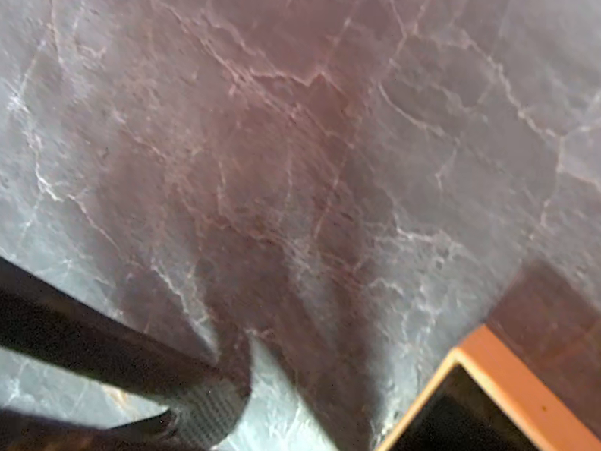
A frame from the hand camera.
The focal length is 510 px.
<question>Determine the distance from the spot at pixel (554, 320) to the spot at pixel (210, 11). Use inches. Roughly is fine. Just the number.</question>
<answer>4</answer>
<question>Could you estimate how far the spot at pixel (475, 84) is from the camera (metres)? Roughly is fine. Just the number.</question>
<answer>0.10</answer>
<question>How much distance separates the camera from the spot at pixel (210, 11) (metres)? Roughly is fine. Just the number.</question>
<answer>0.14</answer>
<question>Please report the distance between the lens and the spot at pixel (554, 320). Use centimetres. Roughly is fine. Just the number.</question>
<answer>9</answer>
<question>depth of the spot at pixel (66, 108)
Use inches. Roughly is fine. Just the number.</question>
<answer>6</answer>
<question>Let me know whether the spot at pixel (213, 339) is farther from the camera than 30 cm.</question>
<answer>Nope.</answer>
